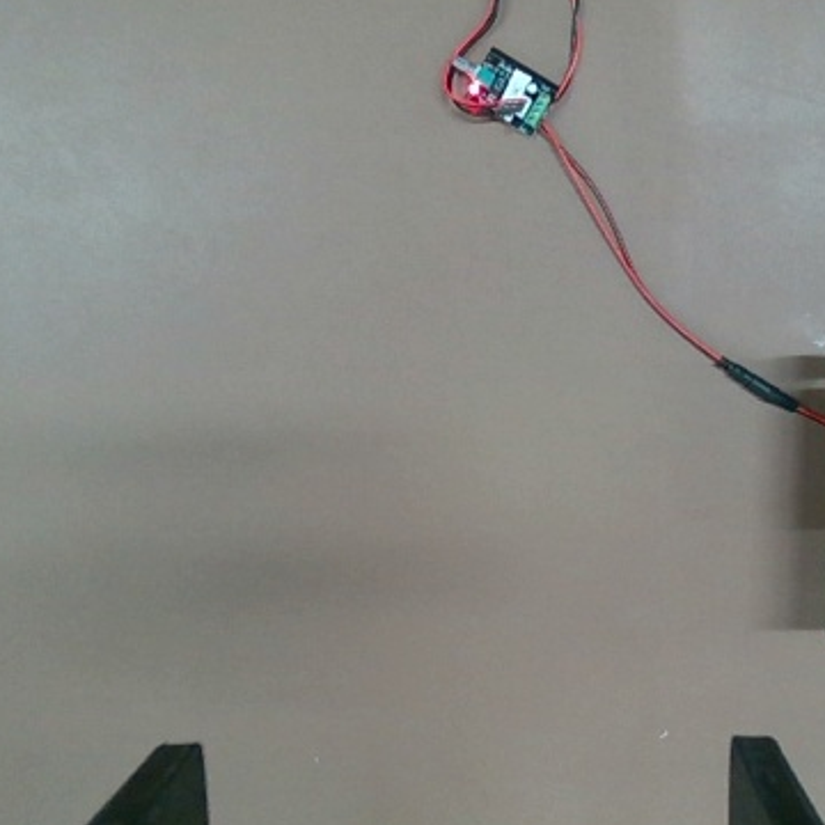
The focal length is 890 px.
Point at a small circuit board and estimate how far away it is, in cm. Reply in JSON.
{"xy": [505, 83], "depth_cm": 54.8}
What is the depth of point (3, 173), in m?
0.578
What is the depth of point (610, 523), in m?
0.606
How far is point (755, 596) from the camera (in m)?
0.612
